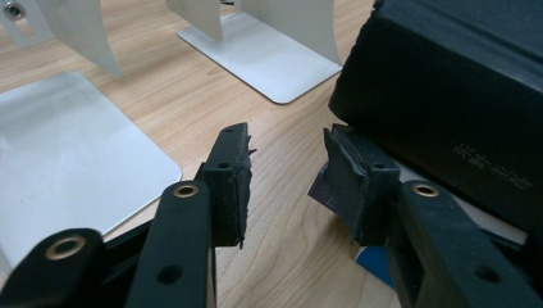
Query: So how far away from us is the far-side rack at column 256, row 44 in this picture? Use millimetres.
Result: 258 millimetres
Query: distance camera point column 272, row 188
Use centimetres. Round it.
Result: 16 centimetres
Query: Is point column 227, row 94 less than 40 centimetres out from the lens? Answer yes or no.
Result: Yes
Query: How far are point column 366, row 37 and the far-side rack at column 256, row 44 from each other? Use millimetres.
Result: 195 millimetres
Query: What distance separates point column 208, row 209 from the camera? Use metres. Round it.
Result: 0.07 metres
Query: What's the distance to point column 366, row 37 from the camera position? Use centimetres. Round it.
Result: 8 centimetres
